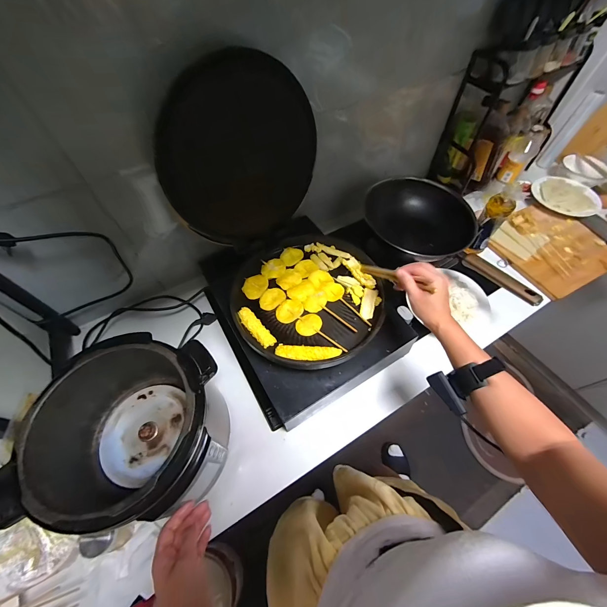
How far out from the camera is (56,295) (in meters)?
0.650

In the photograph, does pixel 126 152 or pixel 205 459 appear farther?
pixel 126 152

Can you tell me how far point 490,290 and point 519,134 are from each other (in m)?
0.568

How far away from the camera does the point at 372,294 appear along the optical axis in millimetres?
613

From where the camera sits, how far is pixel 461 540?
24.3 centimetres

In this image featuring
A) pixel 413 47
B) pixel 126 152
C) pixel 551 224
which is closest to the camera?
pixel 126 152

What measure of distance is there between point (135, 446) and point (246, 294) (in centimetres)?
35.2

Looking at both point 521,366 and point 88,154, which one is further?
point 521,366

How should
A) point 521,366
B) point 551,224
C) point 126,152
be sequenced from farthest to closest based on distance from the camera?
point 521,366 > point 551,224 > point 126,152

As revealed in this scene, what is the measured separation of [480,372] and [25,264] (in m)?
0.840

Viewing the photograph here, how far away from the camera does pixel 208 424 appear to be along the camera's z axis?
556 mm

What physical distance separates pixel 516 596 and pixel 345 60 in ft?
3.319

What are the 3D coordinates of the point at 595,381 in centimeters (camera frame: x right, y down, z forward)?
(123.5, 32.9, 116.8)

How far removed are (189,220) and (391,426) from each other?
1223 mm

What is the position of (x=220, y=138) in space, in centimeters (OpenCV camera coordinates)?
(-15.4, -30.5, 51.2)

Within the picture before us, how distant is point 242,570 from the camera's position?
0.963 m

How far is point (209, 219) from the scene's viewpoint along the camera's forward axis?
577mm

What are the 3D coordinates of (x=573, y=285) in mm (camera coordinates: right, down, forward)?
(765, -51, 782)

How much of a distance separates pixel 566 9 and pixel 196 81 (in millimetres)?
1013

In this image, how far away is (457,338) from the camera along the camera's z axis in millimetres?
433

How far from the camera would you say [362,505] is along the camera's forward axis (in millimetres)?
443

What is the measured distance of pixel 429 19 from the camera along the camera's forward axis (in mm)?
627
